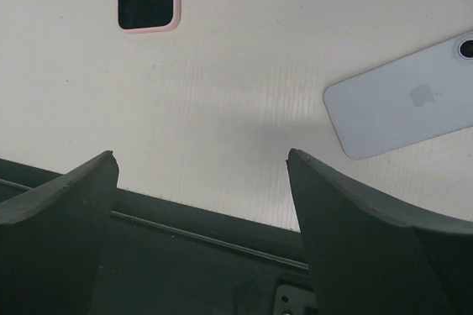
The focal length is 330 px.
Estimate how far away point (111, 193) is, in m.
0.141
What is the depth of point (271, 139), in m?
0.320
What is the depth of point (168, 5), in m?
0.343
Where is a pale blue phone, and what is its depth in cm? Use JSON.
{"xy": [402, 105], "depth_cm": 27.3}
